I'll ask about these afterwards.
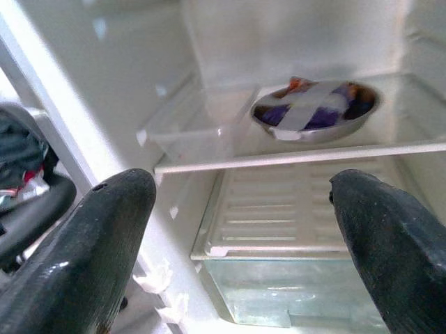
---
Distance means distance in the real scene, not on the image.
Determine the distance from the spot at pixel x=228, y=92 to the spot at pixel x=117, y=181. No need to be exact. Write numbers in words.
forty-eight centimetres

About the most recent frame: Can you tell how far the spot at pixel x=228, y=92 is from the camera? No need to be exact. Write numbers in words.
fifty-four centimetres

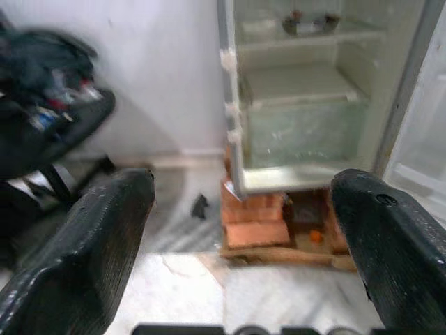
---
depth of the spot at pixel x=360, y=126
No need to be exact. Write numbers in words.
eighty-four centimetres

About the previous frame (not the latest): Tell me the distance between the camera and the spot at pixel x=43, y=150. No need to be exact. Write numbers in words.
eighty-five centimetres

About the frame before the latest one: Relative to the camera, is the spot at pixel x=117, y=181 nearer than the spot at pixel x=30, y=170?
yes

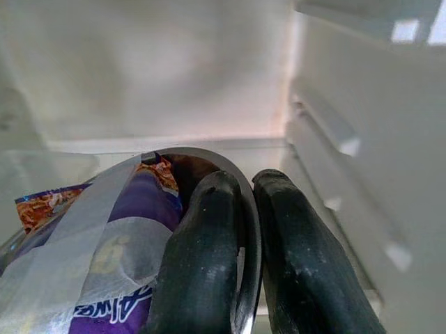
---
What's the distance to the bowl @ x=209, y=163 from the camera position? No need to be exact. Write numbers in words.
fourteen centimetres

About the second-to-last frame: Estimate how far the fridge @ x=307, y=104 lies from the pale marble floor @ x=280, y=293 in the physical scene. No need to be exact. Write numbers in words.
fifty-six centimetres

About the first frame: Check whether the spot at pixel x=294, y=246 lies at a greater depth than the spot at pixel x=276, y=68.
no

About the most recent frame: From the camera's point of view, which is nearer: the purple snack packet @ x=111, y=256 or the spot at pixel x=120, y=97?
the purple snack packet @ x=111, y=256

